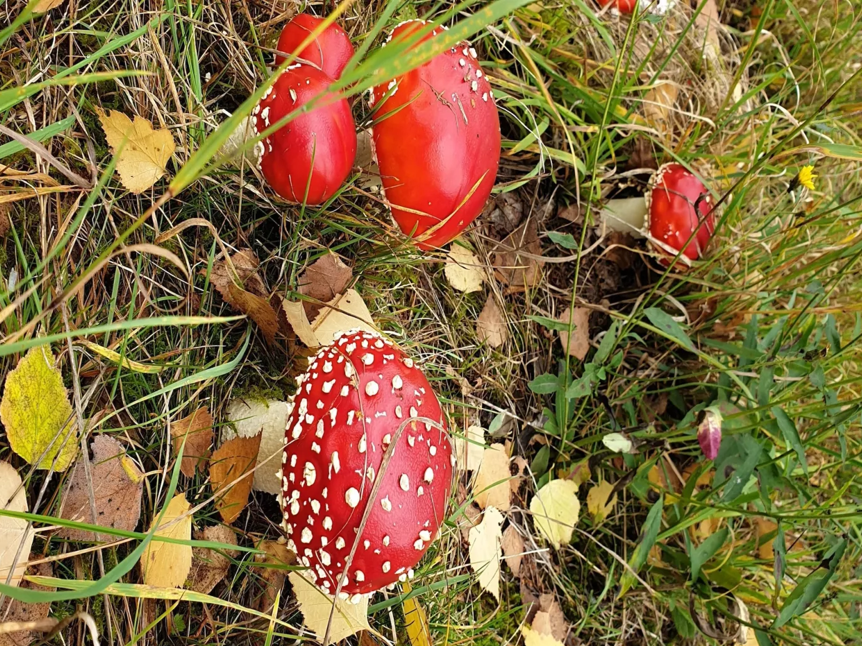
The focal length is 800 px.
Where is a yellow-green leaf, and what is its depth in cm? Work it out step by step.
Location: (39, 412)
Edge pixels: (30, 349), (52, 470)
Span in pixels = √((52 − 30)² + (470 − 349)²) = 123 px
Actual span ≈ 4.5 cm
Depth = focal length × actual span / span in pixels = 800 × 4.5 / 123 = 29.3 cm
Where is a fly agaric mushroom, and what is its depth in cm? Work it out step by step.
Location: (350, 465)
Edge pixels: (355, 601), (367, 332)
Span in pixels = √((367 − 355)² + (601 − 332)²) = 269 px
Actual span ≈ 10.4 cm
Depth = focal length × actual span / span in pixels = 800 × 10.4 / 269 = 30.9 cm
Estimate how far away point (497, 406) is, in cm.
44.3
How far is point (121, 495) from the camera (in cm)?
31.5
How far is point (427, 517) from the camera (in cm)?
31.5
